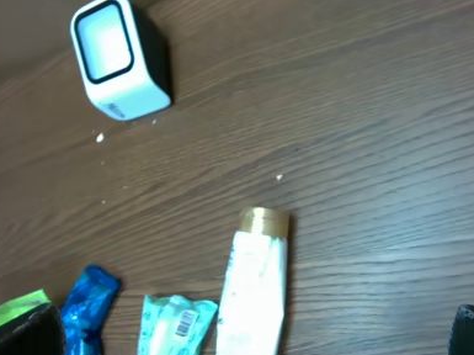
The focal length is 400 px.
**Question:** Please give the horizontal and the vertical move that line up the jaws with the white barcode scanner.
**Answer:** left: 6.2 in, up: 1.1 in

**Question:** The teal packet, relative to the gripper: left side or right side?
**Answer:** left

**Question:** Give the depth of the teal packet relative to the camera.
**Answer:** approximately 15.7 in

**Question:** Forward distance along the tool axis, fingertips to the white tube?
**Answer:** approximately 8.5 in

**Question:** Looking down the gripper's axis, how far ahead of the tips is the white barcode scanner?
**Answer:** approximately 15.9 in

